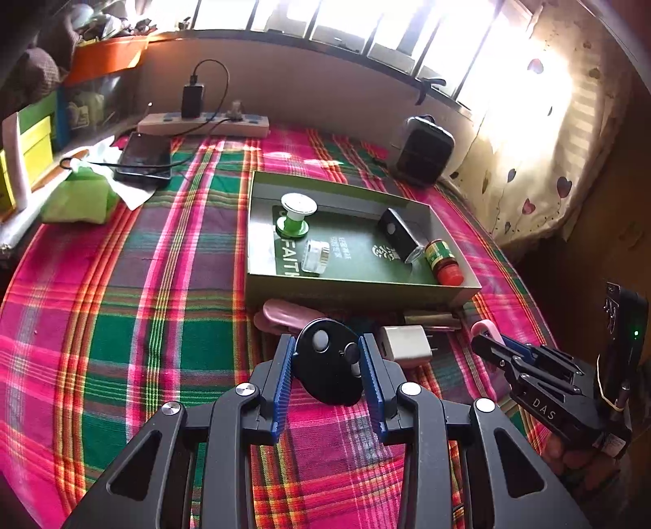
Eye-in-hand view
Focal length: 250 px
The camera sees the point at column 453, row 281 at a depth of 253 mm.
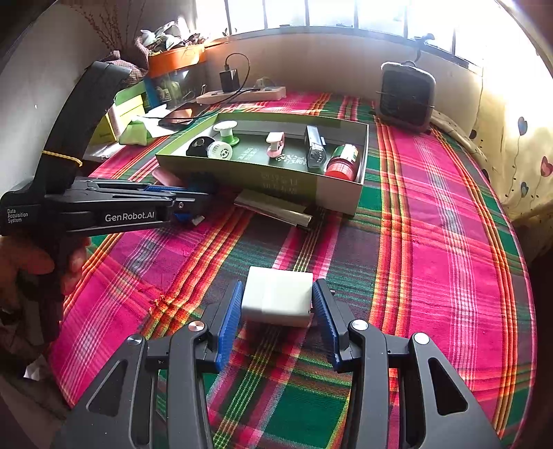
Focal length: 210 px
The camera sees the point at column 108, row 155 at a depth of 397 mm.
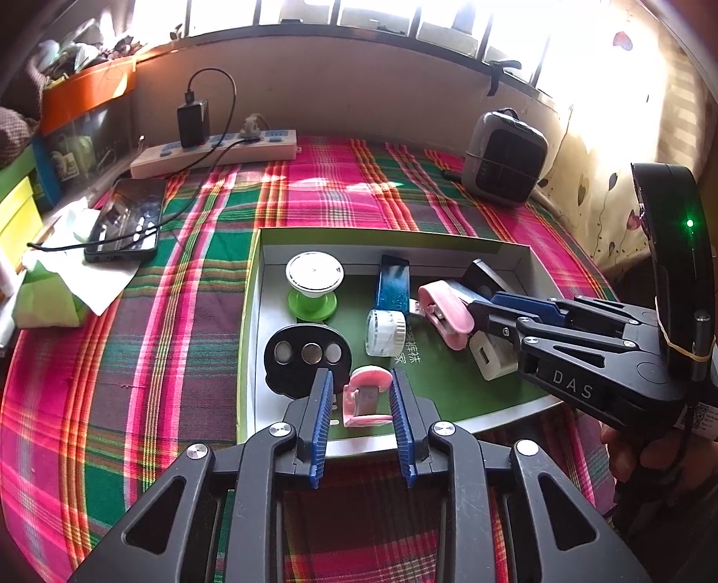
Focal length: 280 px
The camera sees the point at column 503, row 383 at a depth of 171 mm.
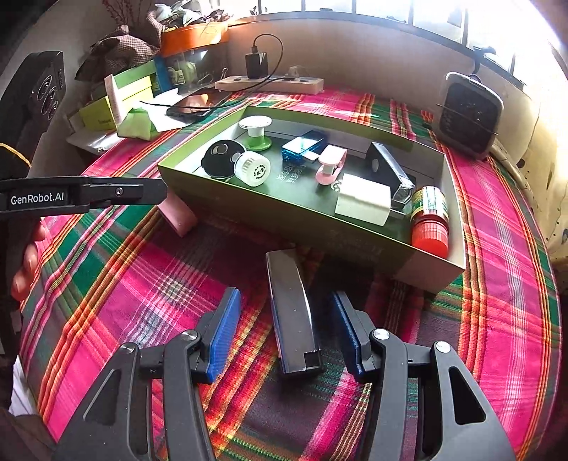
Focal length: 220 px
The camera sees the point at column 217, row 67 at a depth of 520 mm.
